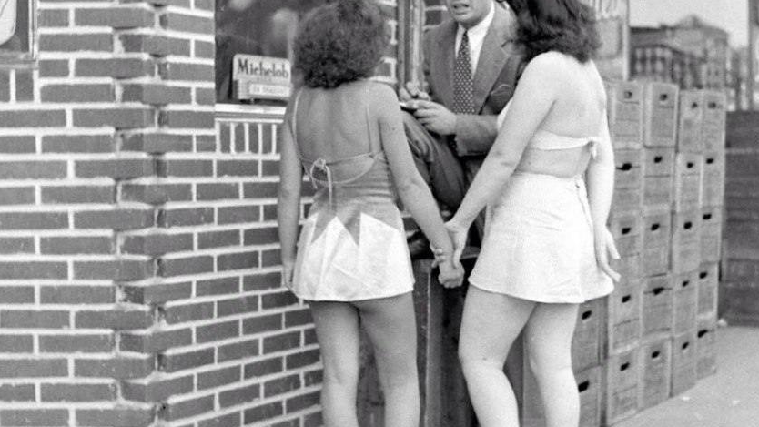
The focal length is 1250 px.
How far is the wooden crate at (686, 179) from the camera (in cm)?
702.0
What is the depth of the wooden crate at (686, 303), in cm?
701.6
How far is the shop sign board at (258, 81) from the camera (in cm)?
536.7
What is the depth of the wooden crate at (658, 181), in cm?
666.8
